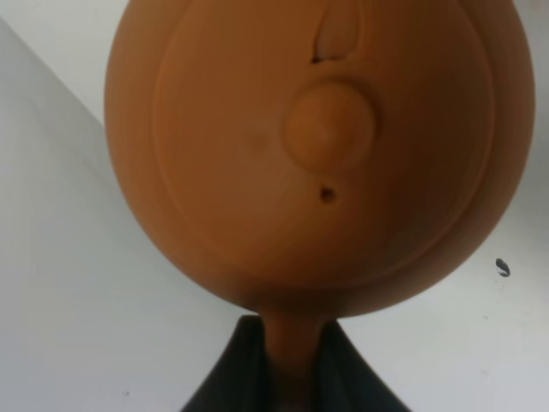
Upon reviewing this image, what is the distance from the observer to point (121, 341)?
17.43 inches

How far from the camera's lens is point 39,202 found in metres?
0.44

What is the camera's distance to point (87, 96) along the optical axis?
44.6cm

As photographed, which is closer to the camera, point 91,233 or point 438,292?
point 438,292

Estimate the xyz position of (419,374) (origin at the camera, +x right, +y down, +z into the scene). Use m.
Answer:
(0.087, 0.102, 0.312)

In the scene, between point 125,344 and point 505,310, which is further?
point 125,344

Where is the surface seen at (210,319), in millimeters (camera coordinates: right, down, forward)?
(-56, 103, 461)

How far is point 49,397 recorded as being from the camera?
42.6cm

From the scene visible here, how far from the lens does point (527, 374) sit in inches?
9.40

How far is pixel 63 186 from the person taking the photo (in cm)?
45.0

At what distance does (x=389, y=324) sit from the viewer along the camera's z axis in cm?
30.3

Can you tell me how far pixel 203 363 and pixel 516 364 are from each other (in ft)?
0.93

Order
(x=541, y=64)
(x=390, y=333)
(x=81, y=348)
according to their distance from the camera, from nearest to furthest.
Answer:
(x=541, y=64), (x=390, y=333), (x=81, y=348)

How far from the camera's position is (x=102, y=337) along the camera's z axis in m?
0.44

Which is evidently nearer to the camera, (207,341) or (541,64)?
(541,64)

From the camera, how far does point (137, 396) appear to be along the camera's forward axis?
0.44m

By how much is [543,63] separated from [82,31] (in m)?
0.32

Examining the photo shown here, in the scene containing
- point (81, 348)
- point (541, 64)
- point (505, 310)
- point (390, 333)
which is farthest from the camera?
point (81, 348)

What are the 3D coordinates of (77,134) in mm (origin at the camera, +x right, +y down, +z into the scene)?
(-172, -60, 463)

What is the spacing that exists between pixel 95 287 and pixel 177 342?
8.4cm

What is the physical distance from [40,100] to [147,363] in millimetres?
246

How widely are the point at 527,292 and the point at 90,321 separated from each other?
347 mm

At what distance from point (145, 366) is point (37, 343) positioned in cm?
8.8
